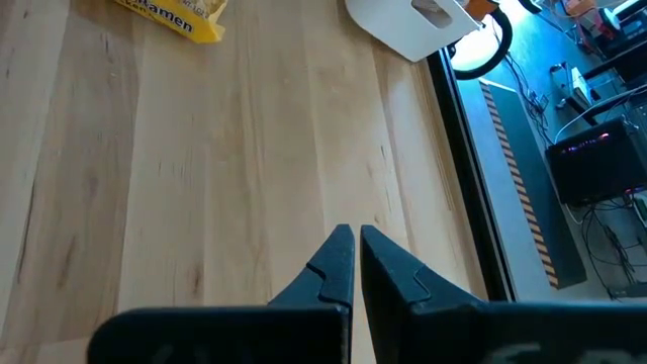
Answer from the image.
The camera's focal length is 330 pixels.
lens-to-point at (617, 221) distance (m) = 2.7
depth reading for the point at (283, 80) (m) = 0.3
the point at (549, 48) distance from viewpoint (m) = 3.4
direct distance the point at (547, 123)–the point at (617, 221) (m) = 1.0
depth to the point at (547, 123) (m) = 2.7
